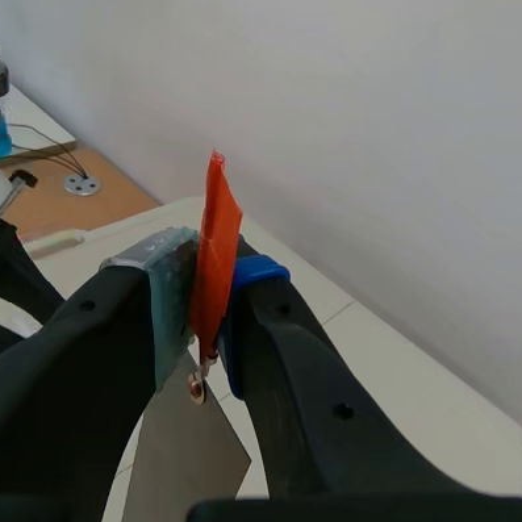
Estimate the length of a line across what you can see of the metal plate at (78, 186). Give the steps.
True span: about 7.1 cm
Edges: (63, 185), (99, 185)
Span in pixels = 99 - 63 = 36 px
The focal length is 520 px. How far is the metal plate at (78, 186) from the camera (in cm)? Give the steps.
Depth = focal length * true span / span in pixels = 520 * 7.1 / 36 = 102.6 cm
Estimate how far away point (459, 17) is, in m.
0.596
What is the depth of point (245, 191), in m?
0.928
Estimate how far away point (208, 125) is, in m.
0.930
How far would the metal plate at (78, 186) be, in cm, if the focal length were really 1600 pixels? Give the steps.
Depth = focal length * true span / span in pixels = 1600 * 7.1 / 36 = 315.6 cm
